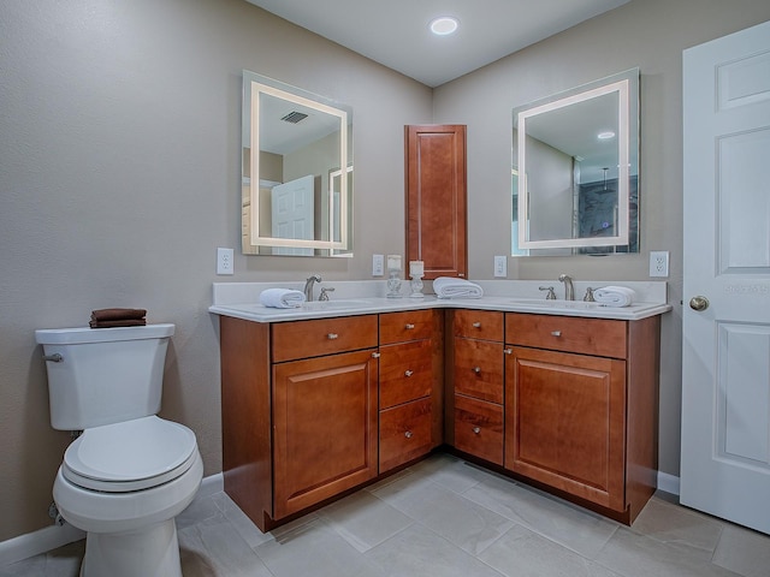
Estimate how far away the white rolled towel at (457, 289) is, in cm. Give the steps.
Opposite edges: (432, 287), (481, 287)
Physical size ≈ 28.2 cm
Size in the image = 481 - 432 = 49 px
Focal length ≈ 420 px
Distance = focal length · physical size / size in the image = 420 · 28.2 / 49 = 241.7 cm
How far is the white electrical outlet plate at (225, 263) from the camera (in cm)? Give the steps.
Opposite edges: (225, 247), (225, 275)
Physical size ≈ 13.1 cm
Size in the image = 275 - 247 = 28 px
Distance = focal length · physical size / size in the image = 420 · 13.1 / 28 = 196.5 cm
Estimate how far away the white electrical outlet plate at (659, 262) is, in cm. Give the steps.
Opposite edges: (659, 250), (659, 277)
Physical size ≈ 12.6 cm
Size in the image = 277 - 250 = 27 px
Distance = focal length · physical size / size in the image = 420 · 12.6 / 27 = 196.0 cm
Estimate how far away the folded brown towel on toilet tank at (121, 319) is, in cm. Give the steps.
Opposite edges: (90, 319), (146, 316)
Physical size ≈ 21.1 cm
Size in the image = √((146 - 90)² + (319 - 316)²) = 56 px
Distance = focal length · physical size / size in the image = 420 · 21.1 / 56 = 158.2 cm
